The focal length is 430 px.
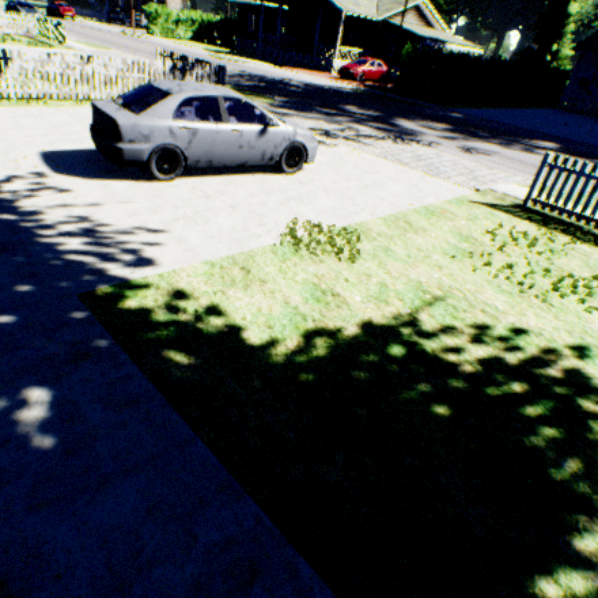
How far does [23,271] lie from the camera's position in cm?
508

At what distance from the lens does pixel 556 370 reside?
5076mm

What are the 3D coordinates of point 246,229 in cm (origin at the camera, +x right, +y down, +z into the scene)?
(-87, -115, 716)

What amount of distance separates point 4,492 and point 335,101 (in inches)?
923

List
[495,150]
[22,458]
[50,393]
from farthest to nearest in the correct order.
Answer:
[495,150] > [50,393] > [22,458]

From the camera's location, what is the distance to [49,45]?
26020 millimetres

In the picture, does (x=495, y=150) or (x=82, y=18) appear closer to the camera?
(x=495, y=150)

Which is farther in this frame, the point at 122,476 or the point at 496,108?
the point at 496,108

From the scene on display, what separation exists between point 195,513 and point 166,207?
18.6 ft

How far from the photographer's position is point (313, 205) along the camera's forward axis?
8.61 metres

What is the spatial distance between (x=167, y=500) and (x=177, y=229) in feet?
15.3

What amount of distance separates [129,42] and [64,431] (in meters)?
42.2

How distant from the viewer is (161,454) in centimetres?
325

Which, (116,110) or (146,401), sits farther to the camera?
(116,110)

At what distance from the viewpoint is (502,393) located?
4558 mm

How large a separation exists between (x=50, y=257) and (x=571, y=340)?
22.1ft

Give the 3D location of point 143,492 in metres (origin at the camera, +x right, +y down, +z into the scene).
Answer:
(-1.09, 1.36, 2.97)

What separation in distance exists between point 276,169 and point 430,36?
36.4 m

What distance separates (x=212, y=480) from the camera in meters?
3.14

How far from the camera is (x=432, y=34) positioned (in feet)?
133

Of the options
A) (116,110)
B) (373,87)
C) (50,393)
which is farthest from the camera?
(373,87)

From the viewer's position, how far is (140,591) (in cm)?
245

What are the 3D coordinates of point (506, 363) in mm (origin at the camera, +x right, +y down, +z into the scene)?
(2349, 737, 5034)
